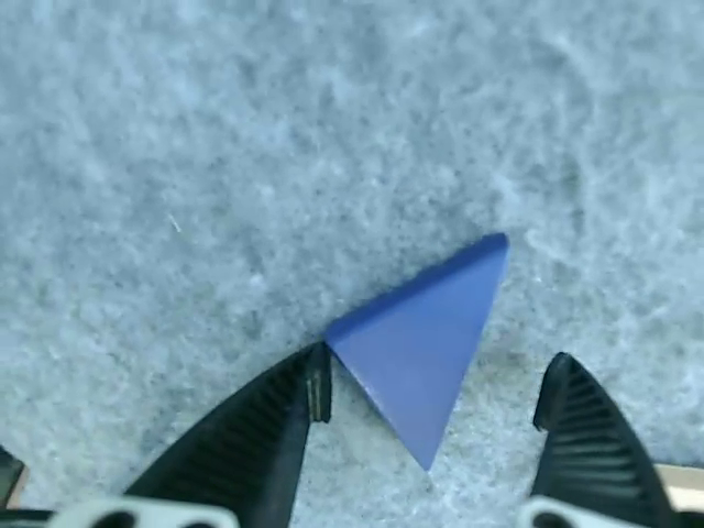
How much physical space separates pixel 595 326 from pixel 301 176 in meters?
0.08

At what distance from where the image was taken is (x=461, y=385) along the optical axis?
0.12 metres

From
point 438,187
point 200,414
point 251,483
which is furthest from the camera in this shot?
point 200,414

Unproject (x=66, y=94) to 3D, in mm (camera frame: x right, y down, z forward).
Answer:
(-60, -34, 100)

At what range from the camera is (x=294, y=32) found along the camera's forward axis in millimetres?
95

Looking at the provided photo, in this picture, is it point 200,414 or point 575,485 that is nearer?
point 575,485

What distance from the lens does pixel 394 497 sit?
0.14 meters

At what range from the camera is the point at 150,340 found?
122 millimetres

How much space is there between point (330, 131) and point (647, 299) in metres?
0.08

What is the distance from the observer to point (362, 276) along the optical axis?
0.12m

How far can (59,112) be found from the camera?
0.333 feet

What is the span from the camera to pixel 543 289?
11.6 centimetres

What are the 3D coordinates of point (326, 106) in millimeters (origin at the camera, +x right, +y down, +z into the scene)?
(-8, -32, 100)

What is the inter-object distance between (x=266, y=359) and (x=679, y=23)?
11.3 cm

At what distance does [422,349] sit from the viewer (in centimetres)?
11.0

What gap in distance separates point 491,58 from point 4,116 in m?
0.10

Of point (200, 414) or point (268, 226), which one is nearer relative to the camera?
point (268, 226)

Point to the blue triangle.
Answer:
(424, 347)
